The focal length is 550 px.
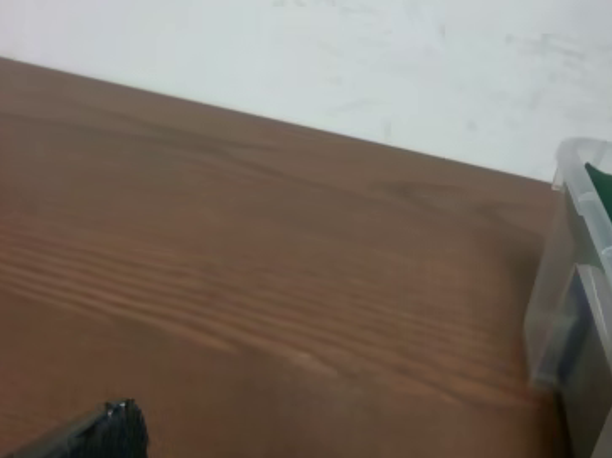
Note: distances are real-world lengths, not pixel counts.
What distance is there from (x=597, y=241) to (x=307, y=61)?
1.374 ft

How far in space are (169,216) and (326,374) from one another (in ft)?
0.635

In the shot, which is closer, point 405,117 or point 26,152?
point 26,152

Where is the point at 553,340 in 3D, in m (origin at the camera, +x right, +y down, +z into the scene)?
(0.145, 0.066, 0.302)

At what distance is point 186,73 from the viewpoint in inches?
24.82

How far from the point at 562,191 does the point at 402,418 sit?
15.8cm

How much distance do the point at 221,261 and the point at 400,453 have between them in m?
0.187

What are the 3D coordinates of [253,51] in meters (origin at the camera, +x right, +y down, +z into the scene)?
(-0.053, -0.189, 0.597)

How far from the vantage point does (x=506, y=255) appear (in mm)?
449

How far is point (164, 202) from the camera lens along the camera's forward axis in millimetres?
457

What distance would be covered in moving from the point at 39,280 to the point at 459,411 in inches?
10.58

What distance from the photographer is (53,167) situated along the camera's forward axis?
1.593 ft

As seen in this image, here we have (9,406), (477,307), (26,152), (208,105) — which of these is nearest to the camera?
(9,406)

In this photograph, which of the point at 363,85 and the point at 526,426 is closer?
the point at 526,426

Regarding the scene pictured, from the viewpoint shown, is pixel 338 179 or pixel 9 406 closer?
pixel 9 406

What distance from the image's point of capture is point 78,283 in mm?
368

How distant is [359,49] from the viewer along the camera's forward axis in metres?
0.564

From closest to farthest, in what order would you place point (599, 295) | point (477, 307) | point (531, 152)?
point (599, 295)
point (477, 307)
point (531, 152)

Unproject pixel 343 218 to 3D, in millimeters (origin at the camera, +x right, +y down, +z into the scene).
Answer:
(33, -9, 471)

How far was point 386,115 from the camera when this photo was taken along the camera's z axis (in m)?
0.591

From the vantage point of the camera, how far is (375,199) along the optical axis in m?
0.502

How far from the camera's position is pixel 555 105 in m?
0.534

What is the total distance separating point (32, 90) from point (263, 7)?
25.3 cm
